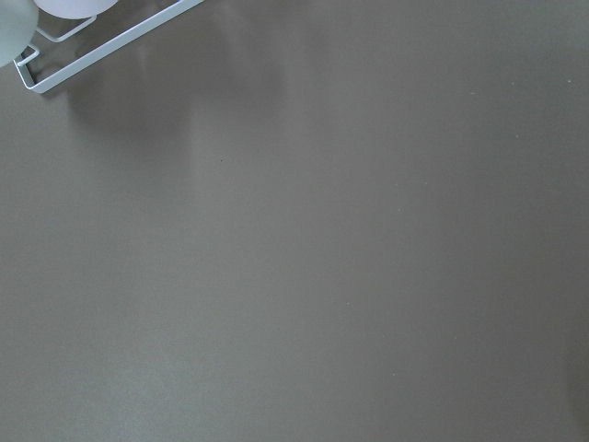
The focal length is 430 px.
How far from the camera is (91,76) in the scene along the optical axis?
0.38m

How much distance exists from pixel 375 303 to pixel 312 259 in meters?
0.06

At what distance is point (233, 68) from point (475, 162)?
0.22 m

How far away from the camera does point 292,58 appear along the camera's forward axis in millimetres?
363

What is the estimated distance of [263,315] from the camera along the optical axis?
368mm

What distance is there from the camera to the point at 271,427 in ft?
1.21

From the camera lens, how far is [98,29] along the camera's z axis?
1.241 feet

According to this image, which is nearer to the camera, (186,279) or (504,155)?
(504,155)

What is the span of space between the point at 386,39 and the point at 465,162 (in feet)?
0.40

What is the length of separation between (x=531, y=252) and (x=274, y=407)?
24.8cm

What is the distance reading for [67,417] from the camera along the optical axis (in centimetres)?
38.9

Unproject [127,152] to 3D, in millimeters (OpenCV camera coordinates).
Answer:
(-149, -63, 380)

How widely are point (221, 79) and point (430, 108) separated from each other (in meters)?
0.18

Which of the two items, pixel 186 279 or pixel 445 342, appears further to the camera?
pixel 186 279

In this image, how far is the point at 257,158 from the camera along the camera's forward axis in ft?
1.21

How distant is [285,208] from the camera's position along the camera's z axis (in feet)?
1.20

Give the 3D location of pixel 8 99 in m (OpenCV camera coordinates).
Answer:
(-0.263, -0.114, 0.391)

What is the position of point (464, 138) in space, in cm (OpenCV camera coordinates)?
(13.8, -6.9, 34.8)

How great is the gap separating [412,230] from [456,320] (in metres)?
0.08

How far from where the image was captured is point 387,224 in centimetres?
35.5

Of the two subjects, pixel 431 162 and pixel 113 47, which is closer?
pixel 431 162
